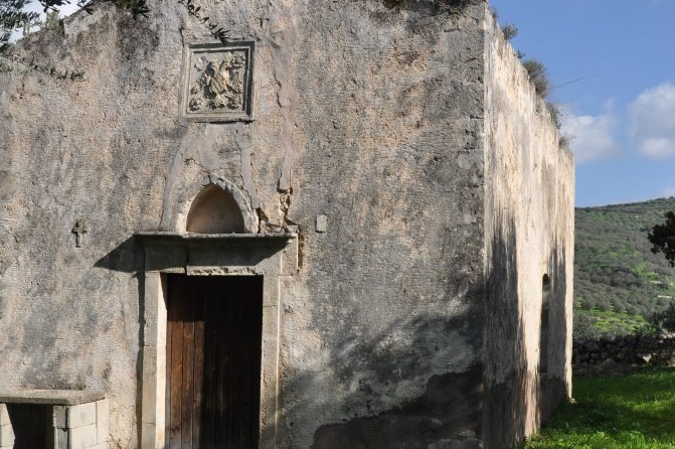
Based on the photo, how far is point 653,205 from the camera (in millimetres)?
59547

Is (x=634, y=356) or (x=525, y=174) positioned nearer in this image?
(x=525, y=174)

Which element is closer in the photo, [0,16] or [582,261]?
[0,16]

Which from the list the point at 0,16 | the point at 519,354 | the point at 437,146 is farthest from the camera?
the point at 519,354

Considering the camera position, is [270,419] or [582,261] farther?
[582,261]

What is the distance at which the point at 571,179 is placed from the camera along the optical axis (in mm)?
14950

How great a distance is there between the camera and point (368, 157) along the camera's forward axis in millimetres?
7819

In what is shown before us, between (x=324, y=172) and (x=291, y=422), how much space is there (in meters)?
2.35

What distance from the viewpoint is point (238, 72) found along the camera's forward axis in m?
8.27

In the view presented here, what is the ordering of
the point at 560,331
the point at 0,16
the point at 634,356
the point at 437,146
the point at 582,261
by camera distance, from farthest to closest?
the point at 582,261, the point at 634,356, the point at 560,331, the point at 437,146, the point at 0,16

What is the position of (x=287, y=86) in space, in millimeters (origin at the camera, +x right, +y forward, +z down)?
(-486, 8089, -1331)

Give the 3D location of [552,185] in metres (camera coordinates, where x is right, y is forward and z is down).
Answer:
(3.18, 12.47, -0.57)

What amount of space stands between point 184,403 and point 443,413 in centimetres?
262

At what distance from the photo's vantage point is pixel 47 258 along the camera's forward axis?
8.64m

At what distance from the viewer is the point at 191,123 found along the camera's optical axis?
8319 millimetres

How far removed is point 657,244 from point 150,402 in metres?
17.1

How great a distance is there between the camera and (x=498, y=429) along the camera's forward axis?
8.17 metres

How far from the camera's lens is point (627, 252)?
46.1 metres

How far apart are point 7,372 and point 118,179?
2.35 meters

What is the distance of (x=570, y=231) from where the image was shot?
1503 centimetres

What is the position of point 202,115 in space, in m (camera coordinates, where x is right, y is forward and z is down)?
(-1.34, 8.31, -1.08)

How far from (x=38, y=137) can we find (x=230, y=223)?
2.34 m

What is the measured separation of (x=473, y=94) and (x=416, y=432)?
121 inches
